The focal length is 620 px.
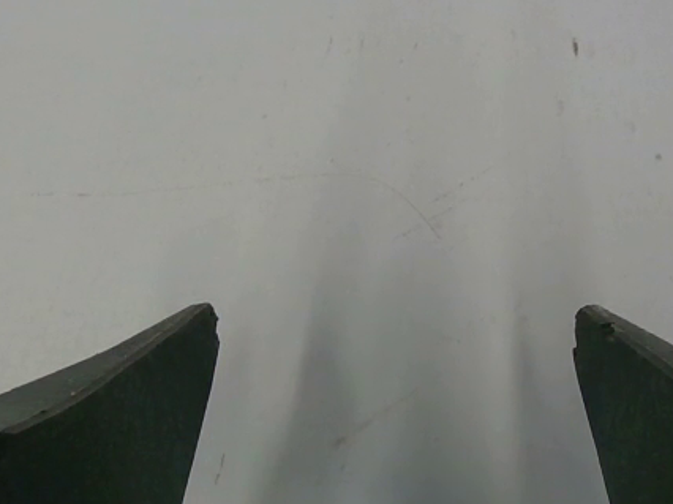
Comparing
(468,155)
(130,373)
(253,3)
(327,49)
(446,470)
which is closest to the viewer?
(130,373)

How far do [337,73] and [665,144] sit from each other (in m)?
0.136

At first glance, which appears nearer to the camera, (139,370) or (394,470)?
(139,370)

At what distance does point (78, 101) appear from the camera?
0.283 meters

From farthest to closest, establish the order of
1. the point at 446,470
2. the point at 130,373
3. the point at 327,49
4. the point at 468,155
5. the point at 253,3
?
the point at 253,3
the point at 327,49
the point at 468,155
the point at 446,470
the point at 130,373

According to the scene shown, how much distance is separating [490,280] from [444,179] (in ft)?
0.147

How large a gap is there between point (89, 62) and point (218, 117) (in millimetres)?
76

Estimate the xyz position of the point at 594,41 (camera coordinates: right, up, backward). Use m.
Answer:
(0.109, 0.089, -0.250)

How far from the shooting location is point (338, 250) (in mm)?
227

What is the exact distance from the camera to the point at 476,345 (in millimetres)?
202

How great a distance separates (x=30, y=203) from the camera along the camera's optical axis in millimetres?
262

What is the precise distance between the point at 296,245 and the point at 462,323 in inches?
2.66

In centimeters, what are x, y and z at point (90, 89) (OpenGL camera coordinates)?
(-10.9, 7.2, -28.5)

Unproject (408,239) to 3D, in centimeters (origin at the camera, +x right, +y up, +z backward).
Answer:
(2.6, 0.5, -22.4)

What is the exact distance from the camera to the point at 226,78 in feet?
0.901

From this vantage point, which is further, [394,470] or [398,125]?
[398,125]

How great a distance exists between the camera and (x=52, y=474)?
0.276 ft

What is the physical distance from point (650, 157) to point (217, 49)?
0.623ft

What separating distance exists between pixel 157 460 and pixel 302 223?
0.423 ft

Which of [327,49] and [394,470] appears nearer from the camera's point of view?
[394,470]

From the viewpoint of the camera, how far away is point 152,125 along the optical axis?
26.9 cm

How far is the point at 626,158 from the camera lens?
0.223m

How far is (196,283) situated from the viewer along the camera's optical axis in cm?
23.2
